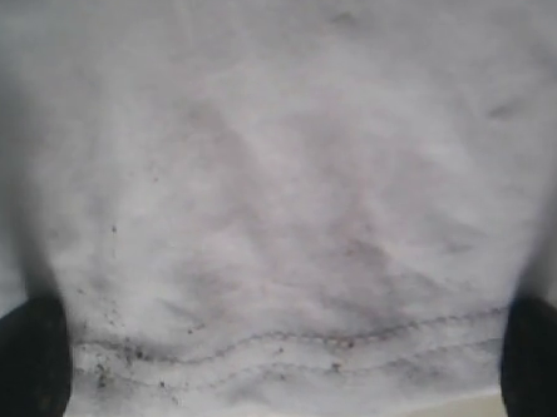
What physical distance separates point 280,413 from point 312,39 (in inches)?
3.06

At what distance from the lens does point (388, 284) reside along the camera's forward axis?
11.8cm

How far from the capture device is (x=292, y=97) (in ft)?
0.330

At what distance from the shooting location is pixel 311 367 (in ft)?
0.412

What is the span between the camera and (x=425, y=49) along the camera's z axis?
0.097m

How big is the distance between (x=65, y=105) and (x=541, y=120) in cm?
7.9

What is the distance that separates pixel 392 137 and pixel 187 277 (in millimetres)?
46

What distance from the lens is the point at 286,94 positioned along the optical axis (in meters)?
0.100

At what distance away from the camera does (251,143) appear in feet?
0.343

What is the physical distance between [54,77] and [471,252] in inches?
3.11

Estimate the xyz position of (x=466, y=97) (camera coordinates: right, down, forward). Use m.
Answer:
(0.031, -0.018, 0.101)

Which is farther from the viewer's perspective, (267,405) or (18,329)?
(267,405)

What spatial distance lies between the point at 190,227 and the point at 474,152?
0.052 m

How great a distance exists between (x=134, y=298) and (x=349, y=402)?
0.048 meters

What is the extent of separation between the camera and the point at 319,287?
118mm

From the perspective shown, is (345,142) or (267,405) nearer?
(345,142)

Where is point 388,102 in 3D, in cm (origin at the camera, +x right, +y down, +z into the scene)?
(1.8, -1.8, 10.1)

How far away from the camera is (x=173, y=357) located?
125 millimetres

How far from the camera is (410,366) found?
0.411ft

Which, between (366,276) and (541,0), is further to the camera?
(366,276)

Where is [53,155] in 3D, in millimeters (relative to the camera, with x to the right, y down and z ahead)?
(-38, -9, 105)
